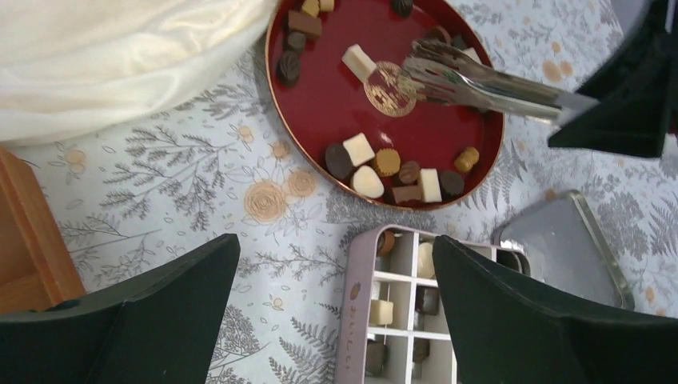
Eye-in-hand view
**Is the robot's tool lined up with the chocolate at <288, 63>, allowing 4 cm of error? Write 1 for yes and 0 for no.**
0

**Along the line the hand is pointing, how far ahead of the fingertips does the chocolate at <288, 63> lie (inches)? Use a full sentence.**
The chocolate at <288, 63> lies ahead of the gripper tips, along the gripper axis, by 9.5 in.

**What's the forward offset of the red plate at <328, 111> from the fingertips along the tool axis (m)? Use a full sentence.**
To be level with the red plate at <328, 111>, the gripper must still advance 0.222 m.

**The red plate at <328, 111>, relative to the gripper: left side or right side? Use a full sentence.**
Compared with the jaws, the red plate at <328, 111> is off to the left.

